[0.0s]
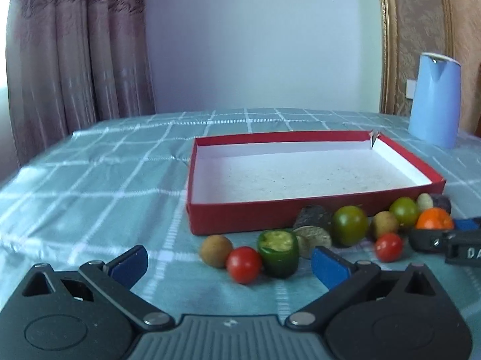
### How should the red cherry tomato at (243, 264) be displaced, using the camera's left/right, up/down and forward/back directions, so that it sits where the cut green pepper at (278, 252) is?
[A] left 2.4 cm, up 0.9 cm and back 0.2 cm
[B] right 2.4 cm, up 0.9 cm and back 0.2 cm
[B]

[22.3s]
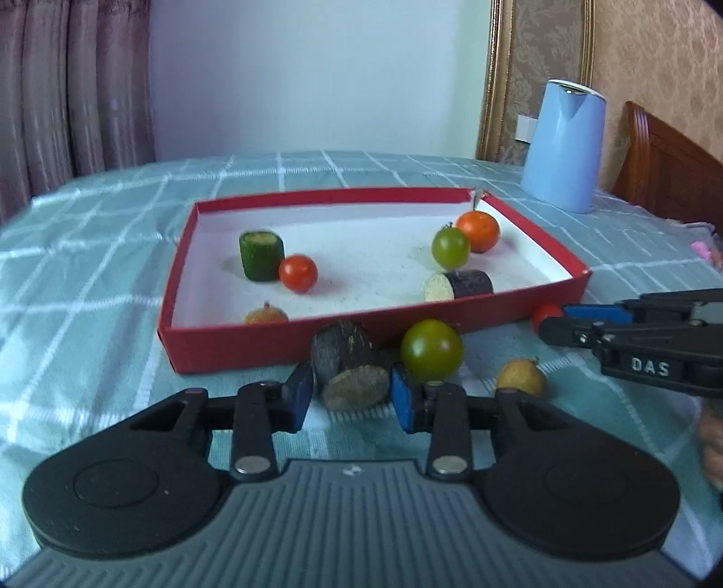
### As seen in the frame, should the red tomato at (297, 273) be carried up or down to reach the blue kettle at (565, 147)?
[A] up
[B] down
[A]

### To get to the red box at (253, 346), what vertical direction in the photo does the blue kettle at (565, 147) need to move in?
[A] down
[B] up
[A]

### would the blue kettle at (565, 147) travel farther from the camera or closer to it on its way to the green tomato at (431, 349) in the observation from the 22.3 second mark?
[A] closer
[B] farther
[A]

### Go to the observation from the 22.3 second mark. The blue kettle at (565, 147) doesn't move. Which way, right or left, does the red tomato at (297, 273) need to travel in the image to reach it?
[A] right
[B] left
[A]

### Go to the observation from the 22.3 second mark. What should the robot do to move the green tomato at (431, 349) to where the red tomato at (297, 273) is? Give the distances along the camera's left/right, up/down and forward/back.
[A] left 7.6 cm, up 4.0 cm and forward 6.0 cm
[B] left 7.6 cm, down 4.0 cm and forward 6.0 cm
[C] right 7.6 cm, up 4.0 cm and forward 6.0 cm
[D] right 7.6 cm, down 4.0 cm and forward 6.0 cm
[A]

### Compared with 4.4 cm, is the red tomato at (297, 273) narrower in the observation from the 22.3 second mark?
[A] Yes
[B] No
[A]

